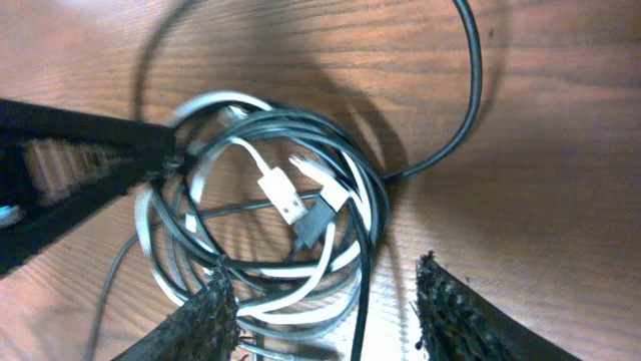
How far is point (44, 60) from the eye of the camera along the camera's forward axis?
467 millimetres

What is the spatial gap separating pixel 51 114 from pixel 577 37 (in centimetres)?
22.6

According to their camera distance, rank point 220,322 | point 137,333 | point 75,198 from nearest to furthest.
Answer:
point 220,322 < point 75,198 < point 137,333

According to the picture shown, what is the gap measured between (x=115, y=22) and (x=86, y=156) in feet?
1.137

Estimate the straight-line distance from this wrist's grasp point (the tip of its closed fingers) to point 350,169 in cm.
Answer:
8.4

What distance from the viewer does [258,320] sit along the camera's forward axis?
8.02 inches

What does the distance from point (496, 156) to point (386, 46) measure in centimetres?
9.4

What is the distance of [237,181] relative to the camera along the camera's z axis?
240 millimetres

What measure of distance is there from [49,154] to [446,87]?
185 mm

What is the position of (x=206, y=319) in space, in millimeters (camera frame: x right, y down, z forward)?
(-27, 34, 79)

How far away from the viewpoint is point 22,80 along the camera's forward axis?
19.47 inches

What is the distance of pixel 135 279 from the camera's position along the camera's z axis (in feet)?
0.911

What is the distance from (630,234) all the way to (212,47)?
11.82 inches

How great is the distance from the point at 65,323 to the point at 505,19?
0.439 meters

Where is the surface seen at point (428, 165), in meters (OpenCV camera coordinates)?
(0.059, -0.007, 0.173)

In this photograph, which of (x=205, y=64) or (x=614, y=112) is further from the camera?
(x=205, y=64)

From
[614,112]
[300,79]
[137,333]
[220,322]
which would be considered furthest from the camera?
[137,333]

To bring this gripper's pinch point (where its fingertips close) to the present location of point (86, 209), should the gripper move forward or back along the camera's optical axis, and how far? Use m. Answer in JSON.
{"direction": "forward", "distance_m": 0.024}

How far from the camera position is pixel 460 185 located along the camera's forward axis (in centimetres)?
16.5

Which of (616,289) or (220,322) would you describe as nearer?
(220,322)

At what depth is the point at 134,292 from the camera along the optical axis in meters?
0.275

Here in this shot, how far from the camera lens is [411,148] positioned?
0.595ft

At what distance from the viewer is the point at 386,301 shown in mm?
172

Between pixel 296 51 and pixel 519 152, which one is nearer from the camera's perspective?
pixel 519 152

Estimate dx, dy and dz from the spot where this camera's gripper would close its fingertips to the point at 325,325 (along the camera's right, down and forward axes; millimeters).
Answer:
(4, 48, 89)

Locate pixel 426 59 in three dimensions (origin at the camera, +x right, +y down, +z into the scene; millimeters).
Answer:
(63, -69, 187)

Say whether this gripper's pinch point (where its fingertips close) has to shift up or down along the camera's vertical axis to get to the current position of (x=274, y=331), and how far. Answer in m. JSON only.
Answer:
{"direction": "down", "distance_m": 0.058}
